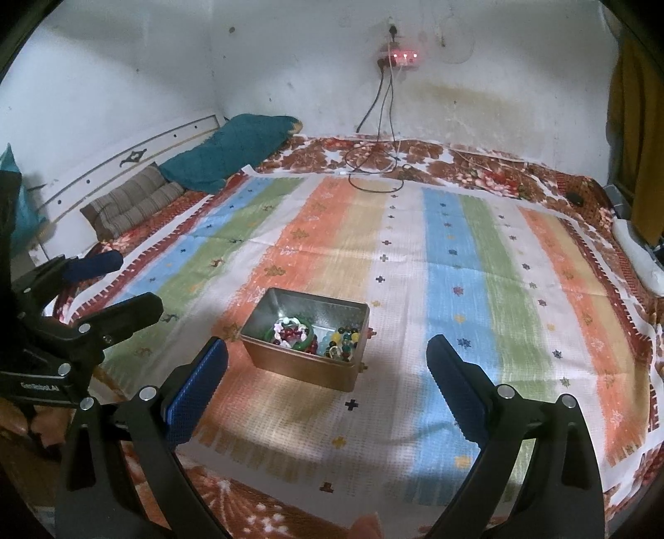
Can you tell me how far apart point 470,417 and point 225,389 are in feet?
0.99

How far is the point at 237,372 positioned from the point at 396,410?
21.1 cm

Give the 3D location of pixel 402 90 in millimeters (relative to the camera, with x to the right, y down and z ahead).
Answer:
(304, -773, 857)

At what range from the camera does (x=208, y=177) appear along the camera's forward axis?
0.83 metres

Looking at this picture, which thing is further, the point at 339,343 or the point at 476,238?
the point at 476,238

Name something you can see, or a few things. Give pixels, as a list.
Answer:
- bracelets [299,331]

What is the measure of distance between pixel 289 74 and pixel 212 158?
0.57 m

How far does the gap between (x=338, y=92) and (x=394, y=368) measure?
1.14 metres

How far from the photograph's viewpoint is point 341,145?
1.02 metres

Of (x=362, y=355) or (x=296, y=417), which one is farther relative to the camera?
(x=362, y=355)

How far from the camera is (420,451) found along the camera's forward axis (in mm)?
212

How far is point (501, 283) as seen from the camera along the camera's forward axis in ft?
1.35

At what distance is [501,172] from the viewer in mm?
788

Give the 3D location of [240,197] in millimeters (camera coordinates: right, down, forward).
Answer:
(-287, -237, 755)

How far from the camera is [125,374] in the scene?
0.28 meters

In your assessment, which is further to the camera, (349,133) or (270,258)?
(349,133)

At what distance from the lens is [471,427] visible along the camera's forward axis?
2.53 inches

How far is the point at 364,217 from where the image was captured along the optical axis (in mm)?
609
